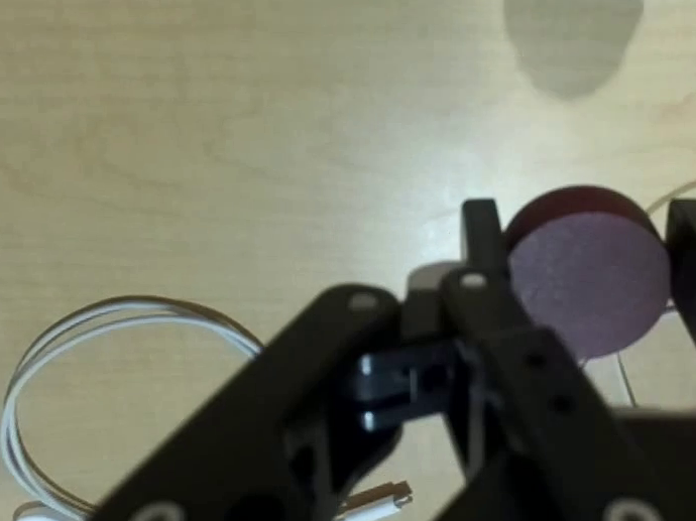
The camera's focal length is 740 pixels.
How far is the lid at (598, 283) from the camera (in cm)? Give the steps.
Actual size ≈ 3.9 cm
Edges: (545, 193), (633, 343)
Size in the image = √((633 − 545)² + (343 − 193)²) = 174 px
Depth = focal length × actual size ÷ size in the image = 740 × 3.9 ÷ 174 = 16.6 cm
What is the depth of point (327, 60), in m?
0.264
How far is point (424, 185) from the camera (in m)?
0.287
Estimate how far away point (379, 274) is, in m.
0.303
